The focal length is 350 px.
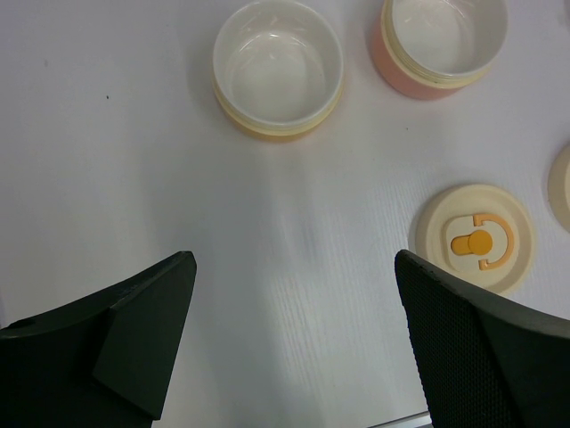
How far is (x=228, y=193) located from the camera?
0.333 m

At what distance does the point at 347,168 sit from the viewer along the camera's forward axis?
34.4 cm

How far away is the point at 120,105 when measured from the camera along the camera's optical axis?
32.6 centimetres

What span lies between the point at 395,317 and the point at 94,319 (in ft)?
1.032

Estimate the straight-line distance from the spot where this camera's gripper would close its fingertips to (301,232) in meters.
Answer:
0.189

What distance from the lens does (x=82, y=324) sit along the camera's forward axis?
0.075 metres

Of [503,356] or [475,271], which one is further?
[475,271]

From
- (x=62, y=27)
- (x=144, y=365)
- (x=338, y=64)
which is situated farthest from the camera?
(x=62, y=27)

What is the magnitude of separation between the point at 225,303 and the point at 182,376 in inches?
3.12

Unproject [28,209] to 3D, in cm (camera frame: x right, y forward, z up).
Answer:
(-24.0, 31.6, 0.4)

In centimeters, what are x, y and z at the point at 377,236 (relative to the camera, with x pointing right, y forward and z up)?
(8.7, 34.4, -2.2)

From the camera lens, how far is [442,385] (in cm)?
10.1

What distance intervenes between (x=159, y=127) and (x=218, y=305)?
0.177 m

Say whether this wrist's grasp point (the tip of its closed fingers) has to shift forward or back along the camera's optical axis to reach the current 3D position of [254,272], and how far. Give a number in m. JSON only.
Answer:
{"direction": "forward", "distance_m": 0.184}

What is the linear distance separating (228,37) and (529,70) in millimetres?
313

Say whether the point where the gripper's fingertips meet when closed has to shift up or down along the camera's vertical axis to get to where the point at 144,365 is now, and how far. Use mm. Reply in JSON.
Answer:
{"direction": "down", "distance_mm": 26}

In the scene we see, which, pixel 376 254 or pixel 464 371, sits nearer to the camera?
pixel 464 371

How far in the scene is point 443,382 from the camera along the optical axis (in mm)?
101

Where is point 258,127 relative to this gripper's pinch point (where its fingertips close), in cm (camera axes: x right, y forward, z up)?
(-2.7, 14.4, 9.3)

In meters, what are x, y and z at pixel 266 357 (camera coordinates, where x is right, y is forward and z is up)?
(-0.022, 0.332, -0.136)

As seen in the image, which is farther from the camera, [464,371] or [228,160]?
[228,160]

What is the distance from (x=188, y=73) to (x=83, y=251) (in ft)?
0.636

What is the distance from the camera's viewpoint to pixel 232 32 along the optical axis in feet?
0.962

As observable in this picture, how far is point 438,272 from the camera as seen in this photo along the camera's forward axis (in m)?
0.114

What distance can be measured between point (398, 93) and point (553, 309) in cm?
27.7

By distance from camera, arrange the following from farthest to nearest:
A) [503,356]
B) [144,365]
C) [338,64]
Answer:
[338,64] → [144,365] → [503,356]

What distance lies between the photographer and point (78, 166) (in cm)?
32.1
